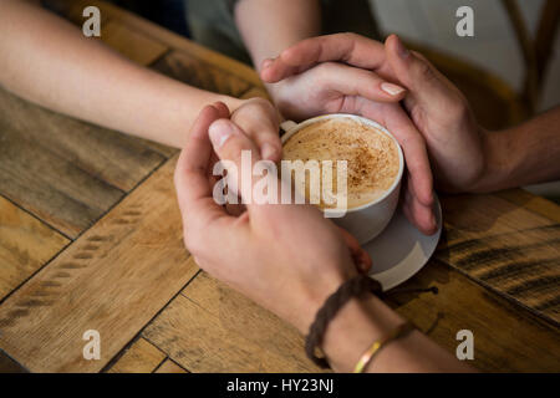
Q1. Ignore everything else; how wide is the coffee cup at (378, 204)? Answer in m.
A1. 0.10 metres

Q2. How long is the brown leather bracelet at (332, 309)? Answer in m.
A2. 0.07 metres

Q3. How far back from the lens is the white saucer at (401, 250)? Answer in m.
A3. 0.55 metres

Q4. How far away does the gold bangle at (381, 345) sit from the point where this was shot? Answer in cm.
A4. 46 centimetres

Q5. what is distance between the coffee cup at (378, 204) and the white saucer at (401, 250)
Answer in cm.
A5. 6 centimetres

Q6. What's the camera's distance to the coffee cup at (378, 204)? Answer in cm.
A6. 51 centimetres

